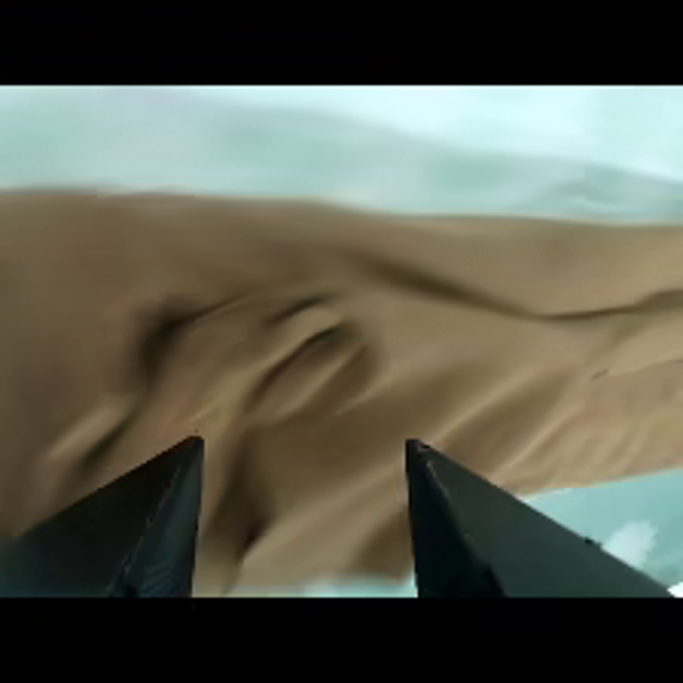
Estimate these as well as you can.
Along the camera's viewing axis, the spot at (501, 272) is thirteen inches out.
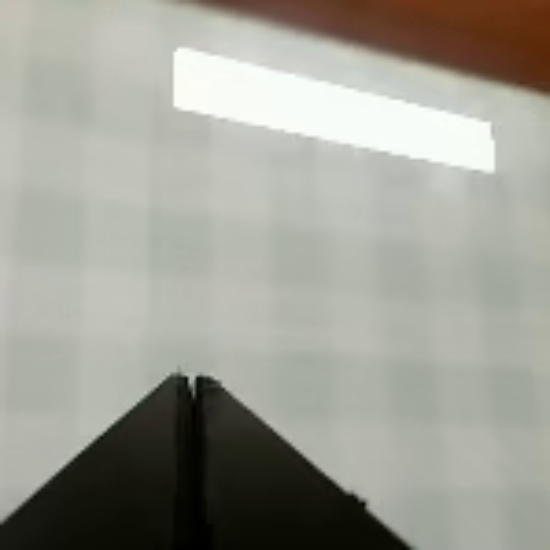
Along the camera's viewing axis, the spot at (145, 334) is nineteen inches out.
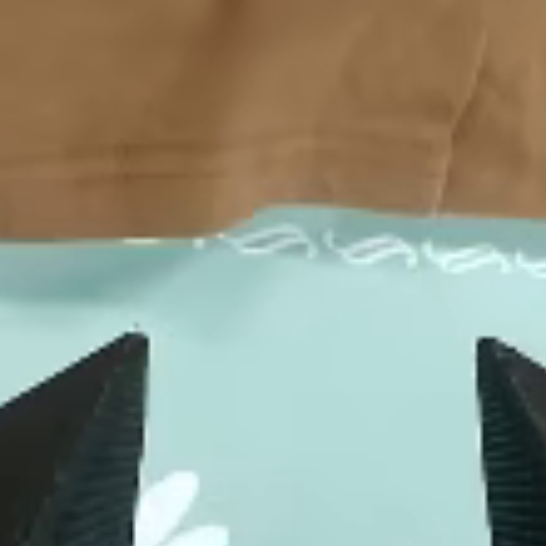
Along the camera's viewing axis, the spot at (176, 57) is thirteen inches out.
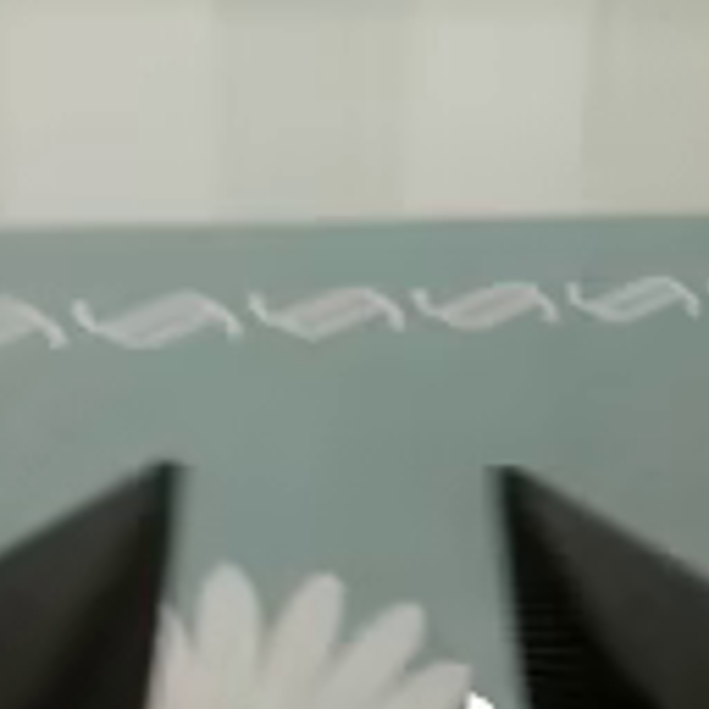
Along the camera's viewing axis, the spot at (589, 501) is twelve inches out.
